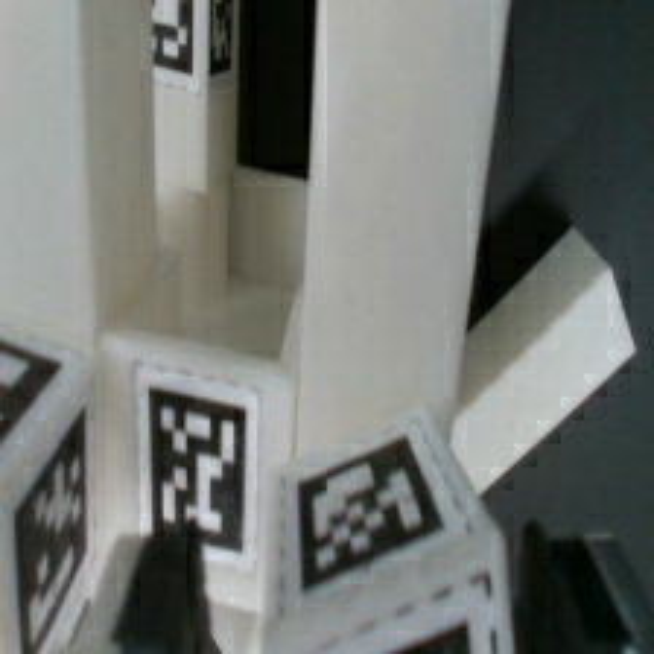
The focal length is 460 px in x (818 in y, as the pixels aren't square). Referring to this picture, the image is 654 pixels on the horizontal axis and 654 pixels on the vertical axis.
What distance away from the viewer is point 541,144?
0.579 feet

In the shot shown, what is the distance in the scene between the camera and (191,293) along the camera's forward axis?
0.561 feet

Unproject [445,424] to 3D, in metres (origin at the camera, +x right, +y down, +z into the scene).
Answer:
(0.023, 0.012, 0.095)

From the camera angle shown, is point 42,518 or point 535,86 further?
point 535,86

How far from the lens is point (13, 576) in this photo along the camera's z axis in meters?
0.08

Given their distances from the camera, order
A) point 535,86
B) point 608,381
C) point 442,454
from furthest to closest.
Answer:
point 608,381 > point 535,86 > point 442,454

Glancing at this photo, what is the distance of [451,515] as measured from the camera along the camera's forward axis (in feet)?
0.22

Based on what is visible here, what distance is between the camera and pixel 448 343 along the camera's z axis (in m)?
0.09

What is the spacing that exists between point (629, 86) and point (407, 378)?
0.13m

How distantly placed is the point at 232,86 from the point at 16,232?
0.10 metres

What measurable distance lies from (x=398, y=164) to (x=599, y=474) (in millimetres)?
168

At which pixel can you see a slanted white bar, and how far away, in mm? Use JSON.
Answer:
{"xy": [541, 351], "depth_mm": 164}

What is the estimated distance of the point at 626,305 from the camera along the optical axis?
0.615 ft

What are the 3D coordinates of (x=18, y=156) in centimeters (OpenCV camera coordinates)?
(-6.2, -1.8, 9.1)

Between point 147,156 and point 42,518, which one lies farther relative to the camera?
point 147,156

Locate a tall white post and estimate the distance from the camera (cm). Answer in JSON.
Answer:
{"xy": [395, 205], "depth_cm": 8.7}

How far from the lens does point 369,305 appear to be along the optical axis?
0.09 m

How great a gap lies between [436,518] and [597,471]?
0.17m

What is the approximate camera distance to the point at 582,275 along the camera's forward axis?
0.16 metres
